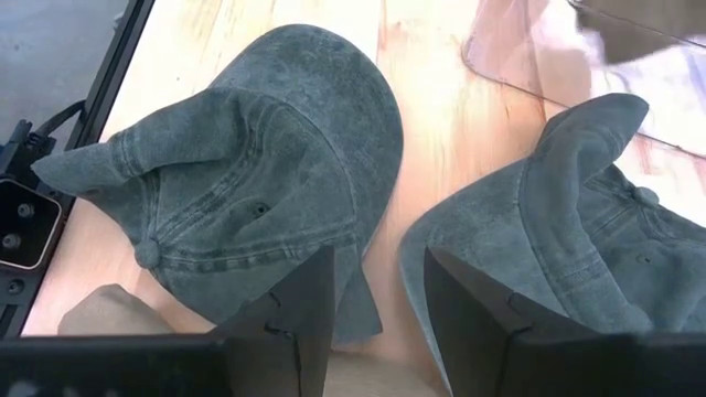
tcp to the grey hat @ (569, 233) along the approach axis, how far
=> About 8.1 cm, forward only.
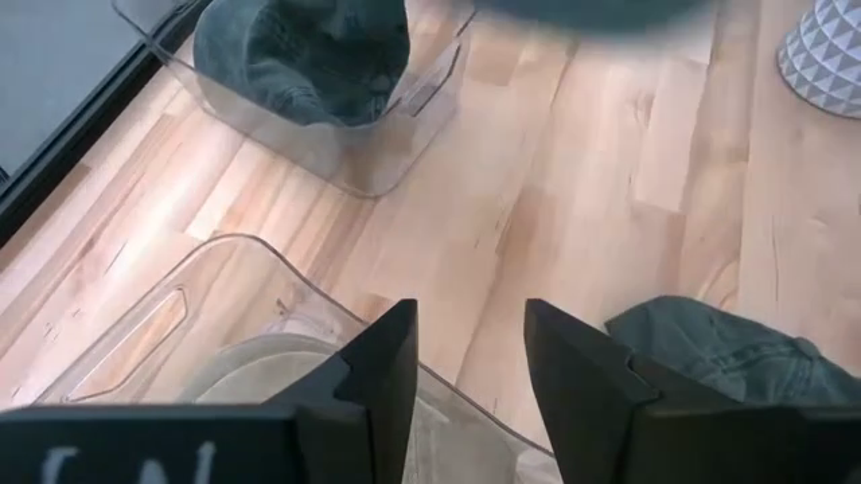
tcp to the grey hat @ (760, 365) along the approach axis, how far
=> About 14.3 cm, forward only.
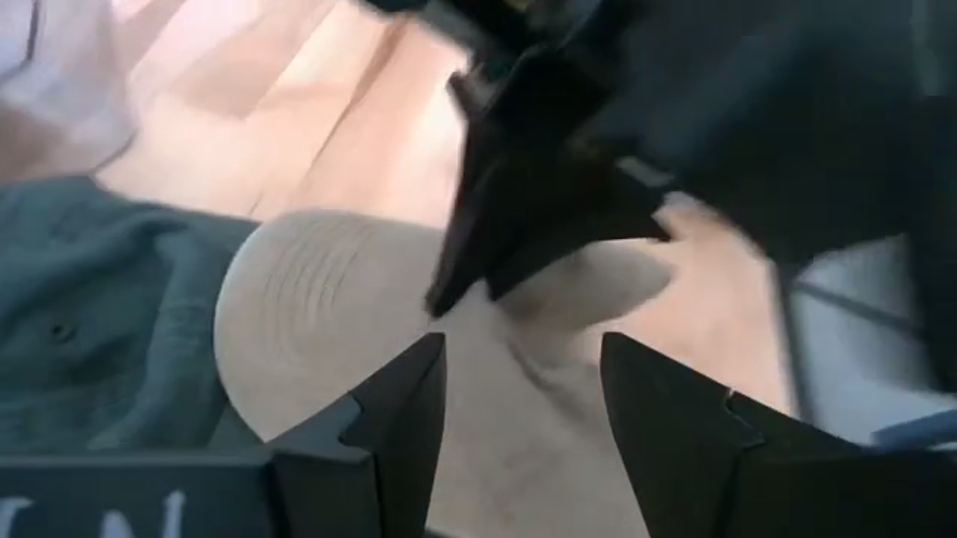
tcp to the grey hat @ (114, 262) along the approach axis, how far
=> About 8.1 cm, forward only.
